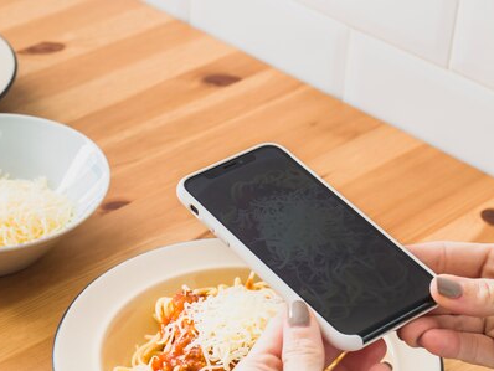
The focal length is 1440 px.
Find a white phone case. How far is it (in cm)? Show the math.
Pixel: (268, 272)
Endpoints: (184, 178), (390, 331)
Size in pixels = sqrt((390 - 184)^2 + (331 - 178)^2) = 257 px
Actual size ≈ 14.2 cm
Depth = focal length * actual size / size in pixels = 1440 * 14.2 / 257 = 79.6 cm
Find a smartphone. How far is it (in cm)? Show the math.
Pixel: (309, 243)
Endpoints: (202, 169), (413, 318)
Size in pixels = sqrt((413 - 202)^2 + (318 - 169)^2) = 258 px
Actual size ≈ 14.6 cm
Depth = focal length * actual size / size in pixels = 1440 * 14.6 / 258 = 81.5 cm
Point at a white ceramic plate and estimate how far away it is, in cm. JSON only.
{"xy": [124, 325], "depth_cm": 87.9}
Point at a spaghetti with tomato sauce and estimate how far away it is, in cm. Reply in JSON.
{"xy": [194, 361], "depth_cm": 83.6}
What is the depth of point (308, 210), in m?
0.83
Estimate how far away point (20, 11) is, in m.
1.25
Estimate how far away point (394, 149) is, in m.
1.06
